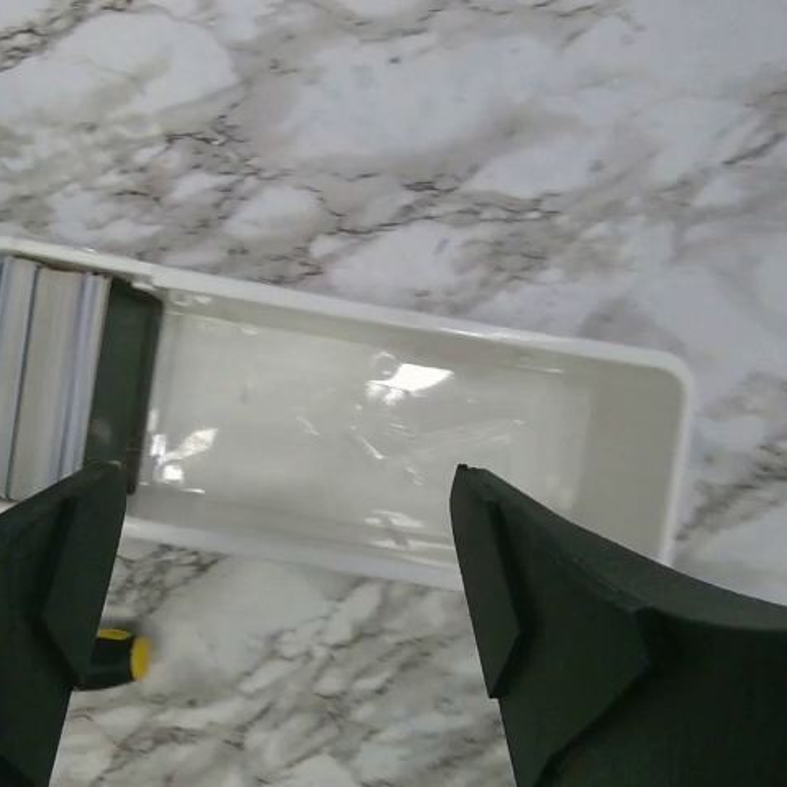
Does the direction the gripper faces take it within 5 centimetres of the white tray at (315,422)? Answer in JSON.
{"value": false}
